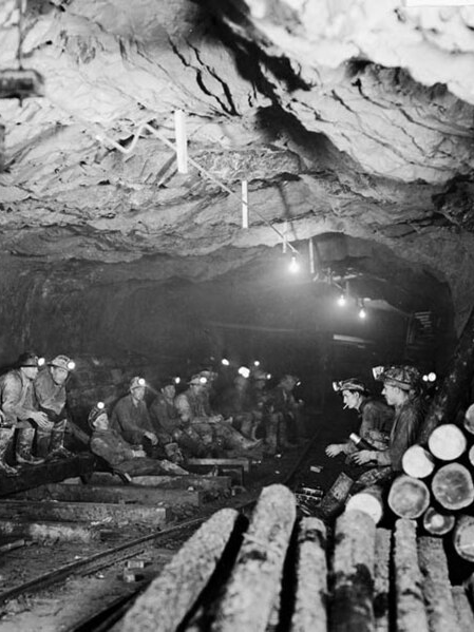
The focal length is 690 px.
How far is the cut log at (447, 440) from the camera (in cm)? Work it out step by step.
Opposite edges: (427, 442), (467, 442)
Physical span ≈ 29.8 cm
Span in pixels = 467 - 427 = 40 px
Depth = focal length · physical span / span in pixels = 690 · 29.8 / 40 = 514.0 cm
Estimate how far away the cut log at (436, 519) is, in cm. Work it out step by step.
Opposite edges: (422, 516), (453, 528)
Physical span ≈ 24.6 cm
Span in pixels = √((453 - 422)² + (528 - 516)²) = 33 px
Depth = focal length · physical span / span in pixels = 690 · 24.6 / 33 = 514.4 cm
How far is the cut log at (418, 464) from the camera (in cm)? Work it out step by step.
Opposite edges: (418, 445), (418, 479)
Physical span ≈ 25.9 cm
Span in pixels = 479 - 445 = 34 px
Depth = focal length · physical span / span in pixels = 690 · 25.9 / 34 = 525.6 cm
